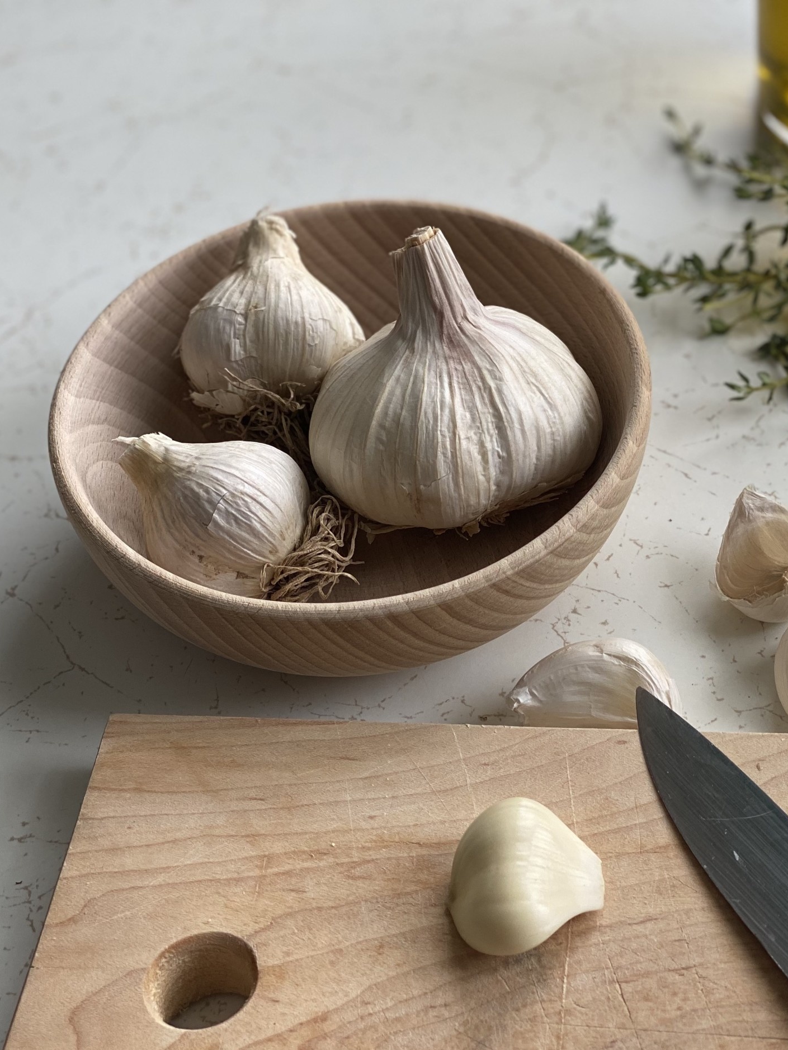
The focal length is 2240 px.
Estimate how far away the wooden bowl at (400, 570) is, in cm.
53.7
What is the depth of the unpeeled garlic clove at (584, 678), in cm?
51.1
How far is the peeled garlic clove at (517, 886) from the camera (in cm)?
46.7
